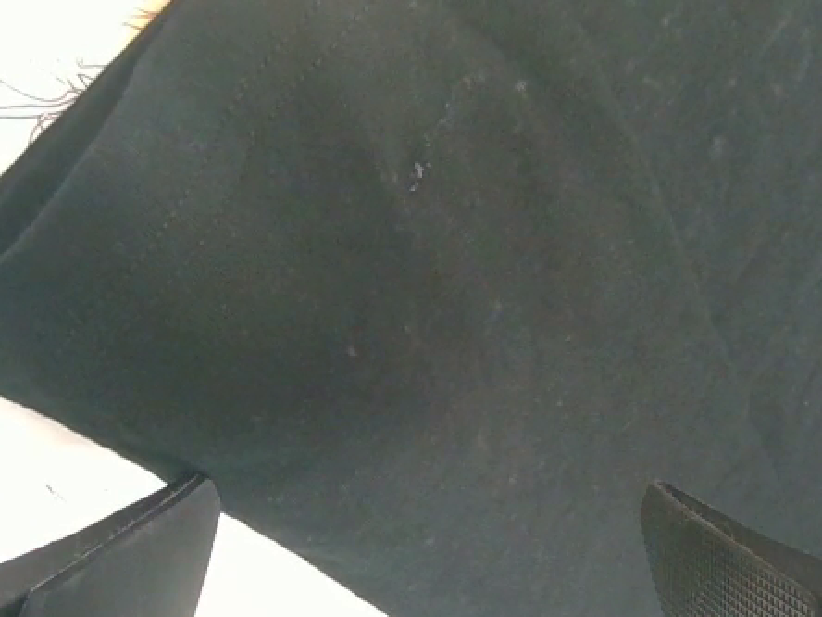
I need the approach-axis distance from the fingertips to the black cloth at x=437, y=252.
0.047 m.
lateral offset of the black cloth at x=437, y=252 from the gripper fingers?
Right by 0.003 m.
